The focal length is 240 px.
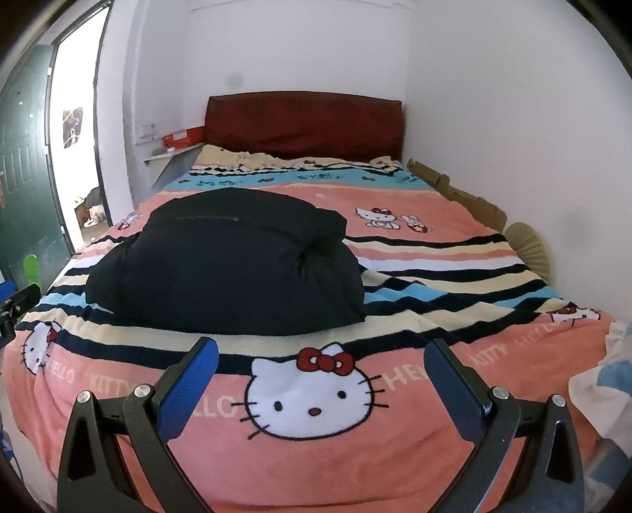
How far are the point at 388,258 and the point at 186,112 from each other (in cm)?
194.8

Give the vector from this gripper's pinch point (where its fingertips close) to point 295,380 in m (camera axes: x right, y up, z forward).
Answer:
(-0.034, -0.100, 0.147)

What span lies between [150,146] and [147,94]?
0.389 m

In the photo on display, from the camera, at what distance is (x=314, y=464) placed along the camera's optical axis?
184 mm

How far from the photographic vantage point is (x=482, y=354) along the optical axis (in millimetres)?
304

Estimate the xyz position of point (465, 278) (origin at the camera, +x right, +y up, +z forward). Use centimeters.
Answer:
(34.1, -2.2, 51.0)

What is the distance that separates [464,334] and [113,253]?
642 mm

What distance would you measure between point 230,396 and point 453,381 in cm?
25.2

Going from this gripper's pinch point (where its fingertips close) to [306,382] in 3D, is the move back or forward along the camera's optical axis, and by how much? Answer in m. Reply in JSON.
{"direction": "forward", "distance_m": 0.145}

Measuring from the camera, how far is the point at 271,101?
1.395m

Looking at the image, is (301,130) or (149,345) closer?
(149,345)

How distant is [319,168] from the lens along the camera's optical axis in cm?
137.4

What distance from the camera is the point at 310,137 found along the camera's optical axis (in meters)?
1.532

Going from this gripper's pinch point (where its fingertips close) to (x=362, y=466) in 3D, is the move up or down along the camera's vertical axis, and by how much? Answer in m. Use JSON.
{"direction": "down", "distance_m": 0.162}

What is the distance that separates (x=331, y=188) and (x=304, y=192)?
5.75 inches

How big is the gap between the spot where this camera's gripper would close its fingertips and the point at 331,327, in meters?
0.227

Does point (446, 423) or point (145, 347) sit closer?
point (446, 423)

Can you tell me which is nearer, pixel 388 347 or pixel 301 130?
pixel 388 347

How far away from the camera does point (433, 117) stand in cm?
114.0

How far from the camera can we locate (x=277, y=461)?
0.185 meters

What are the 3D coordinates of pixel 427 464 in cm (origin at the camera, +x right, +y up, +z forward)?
(11.3, -20.9, 17.8)

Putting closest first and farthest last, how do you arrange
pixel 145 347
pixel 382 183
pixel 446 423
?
pixel 446 423 < pixel 145 347 < pixel 382 183

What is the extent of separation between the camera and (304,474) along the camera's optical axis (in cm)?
17.6

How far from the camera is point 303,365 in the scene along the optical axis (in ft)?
0.989

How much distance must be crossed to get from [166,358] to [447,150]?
4.638ft

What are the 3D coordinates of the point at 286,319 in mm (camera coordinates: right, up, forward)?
(-50, -70, 333)

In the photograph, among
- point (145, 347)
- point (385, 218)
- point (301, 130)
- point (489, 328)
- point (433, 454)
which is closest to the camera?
point (433, 454)
